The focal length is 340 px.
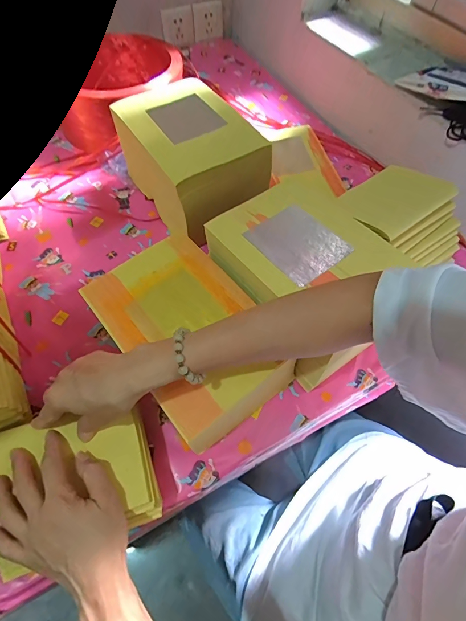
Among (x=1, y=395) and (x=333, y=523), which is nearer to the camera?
(x=1, y=395)

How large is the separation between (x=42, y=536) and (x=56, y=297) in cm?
33.1

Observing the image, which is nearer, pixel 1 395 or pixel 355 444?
pixel 1 395

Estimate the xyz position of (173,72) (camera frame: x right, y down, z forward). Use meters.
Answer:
(-0.115, -0.460, 0.649)

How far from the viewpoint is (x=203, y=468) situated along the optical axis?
40.1 centimetres

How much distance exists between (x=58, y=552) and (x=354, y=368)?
0.39 meters

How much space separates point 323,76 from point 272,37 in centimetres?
24.0

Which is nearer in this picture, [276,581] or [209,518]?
[276,581]

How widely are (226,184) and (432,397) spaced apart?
1.275 ft

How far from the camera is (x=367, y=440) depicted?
574mm

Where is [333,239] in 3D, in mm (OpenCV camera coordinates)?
(124, -88, 415)

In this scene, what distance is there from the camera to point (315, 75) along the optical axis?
840mm

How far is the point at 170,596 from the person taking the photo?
0.94 metres

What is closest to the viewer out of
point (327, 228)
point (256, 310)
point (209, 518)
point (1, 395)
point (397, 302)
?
point (397, 302)

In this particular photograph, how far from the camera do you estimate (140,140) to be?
0.50m

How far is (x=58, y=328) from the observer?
19.46 inches

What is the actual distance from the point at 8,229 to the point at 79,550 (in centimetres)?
53.0

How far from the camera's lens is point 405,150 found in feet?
2.08

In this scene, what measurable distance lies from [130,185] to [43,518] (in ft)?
1.83

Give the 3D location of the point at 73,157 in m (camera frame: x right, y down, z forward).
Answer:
(-0.325, -0.311, 0.682)

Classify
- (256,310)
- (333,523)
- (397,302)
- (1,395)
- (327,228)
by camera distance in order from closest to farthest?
1. (397,302)
2. (256,310)
3. (1,395)
4. (327,228)
5. (333,523)

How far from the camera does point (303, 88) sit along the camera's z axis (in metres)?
0.91

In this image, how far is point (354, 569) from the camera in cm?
38.4
